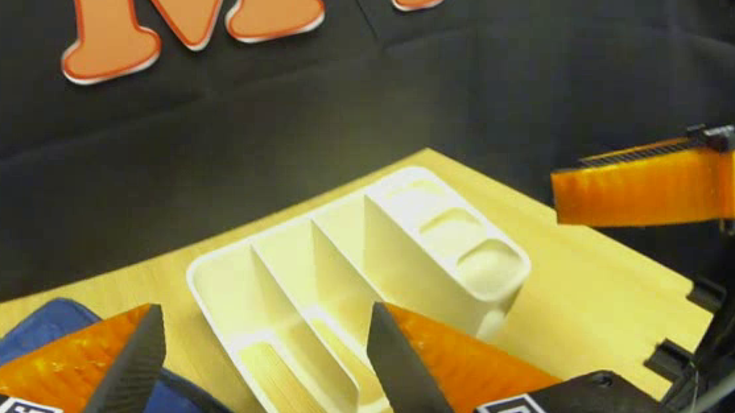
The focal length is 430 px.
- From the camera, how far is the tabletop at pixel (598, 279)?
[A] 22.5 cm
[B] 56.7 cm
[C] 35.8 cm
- B
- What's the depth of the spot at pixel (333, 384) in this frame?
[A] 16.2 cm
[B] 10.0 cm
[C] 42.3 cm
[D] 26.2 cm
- C
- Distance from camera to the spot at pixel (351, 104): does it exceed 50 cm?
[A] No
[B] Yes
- B
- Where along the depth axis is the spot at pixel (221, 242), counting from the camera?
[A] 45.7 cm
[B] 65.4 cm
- B
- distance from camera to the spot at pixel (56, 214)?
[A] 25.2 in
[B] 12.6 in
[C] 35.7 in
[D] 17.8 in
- D
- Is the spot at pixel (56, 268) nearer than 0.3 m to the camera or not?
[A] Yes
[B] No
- B
